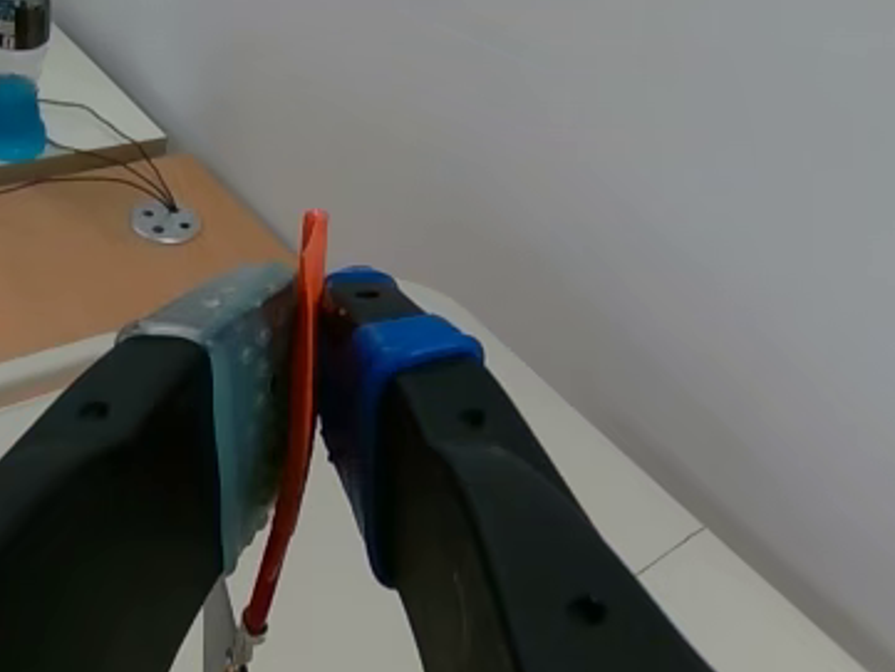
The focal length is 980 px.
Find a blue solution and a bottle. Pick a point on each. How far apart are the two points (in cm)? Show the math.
Blue solution: at (13, 137), depth ~ 103.5 cm
Bottle: at (13, 3), depth ~ 93.7 cm
Offset in the image plane ~ 12.2 cm
Depth offset = 103.5 - 93.7 = 9.8 cm
Total distance = sqrt(offset in the image plane**2 + depth offset**2) = sqrt(12.2**2 + 9.8**2) = 15.6 cm
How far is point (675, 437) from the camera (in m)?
0.75
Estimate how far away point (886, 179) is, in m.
0.58
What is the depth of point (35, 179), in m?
1.04
